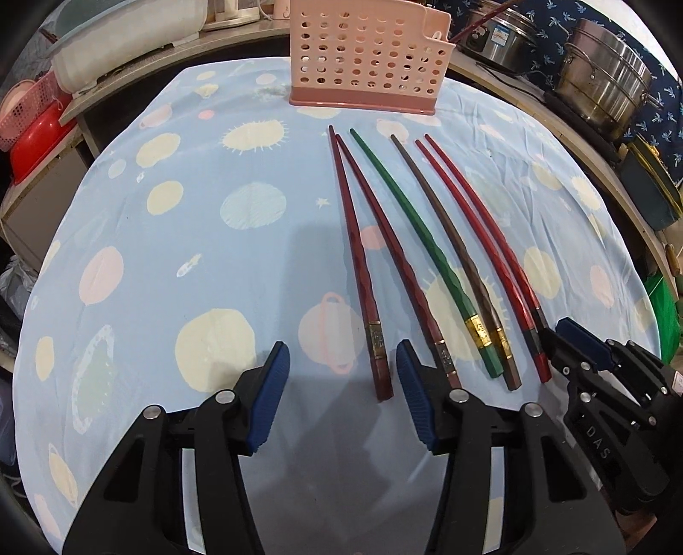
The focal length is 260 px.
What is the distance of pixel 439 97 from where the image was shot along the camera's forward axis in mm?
302

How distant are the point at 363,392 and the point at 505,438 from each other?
0.073 meters

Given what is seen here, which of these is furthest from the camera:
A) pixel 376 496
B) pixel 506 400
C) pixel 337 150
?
pixel 337 150

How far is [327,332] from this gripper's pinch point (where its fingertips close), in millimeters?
11

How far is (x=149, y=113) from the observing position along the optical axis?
0.767 ft

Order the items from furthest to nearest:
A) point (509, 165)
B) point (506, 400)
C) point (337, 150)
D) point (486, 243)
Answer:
point (509, 165) → point (337, 150) → point (486, 243) → point (506, 400)

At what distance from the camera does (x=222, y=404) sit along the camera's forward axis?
70mm

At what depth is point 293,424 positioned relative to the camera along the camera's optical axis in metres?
0.108

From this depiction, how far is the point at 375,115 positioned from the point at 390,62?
0.232 ft

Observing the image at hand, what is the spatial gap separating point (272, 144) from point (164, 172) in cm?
10.4

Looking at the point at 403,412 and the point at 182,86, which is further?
the point at 182,86

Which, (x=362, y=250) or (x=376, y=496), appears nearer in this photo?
(x=376, y=496)

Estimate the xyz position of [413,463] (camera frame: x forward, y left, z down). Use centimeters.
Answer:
(10.2, -3.5, 9.1)

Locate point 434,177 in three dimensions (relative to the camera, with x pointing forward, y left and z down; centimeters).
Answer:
(20.7, -8.0, -8.7)

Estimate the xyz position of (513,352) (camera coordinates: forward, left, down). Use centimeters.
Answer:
(13.7, -11.0, 4.8)

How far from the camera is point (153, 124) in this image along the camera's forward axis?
0.726ft

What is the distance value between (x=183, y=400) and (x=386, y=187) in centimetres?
19.6

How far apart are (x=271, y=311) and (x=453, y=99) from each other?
38.7 cm

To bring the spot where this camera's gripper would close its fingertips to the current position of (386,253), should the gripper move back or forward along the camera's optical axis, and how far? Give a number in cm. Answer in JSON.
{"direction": "forward", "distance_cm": 3.2}

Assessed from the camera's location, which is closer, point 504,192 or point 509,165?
point 504,192

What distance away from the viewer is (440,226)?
0.590ft

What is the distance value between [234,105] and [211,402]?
1.036 feet

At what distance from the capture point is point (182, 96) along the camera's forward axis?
0.258 m

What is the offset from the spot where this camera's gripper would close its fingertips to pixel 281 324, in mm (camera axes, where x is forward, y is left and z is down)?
(3, 31, -10)

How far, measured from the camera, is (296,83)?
0.239 metres

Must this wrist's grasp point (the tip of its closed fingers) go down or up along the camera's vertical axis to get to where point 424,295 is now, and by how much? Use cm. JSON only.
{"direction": "up", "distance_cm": 2.5}

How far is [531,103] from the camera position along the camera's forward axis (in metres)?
0.400
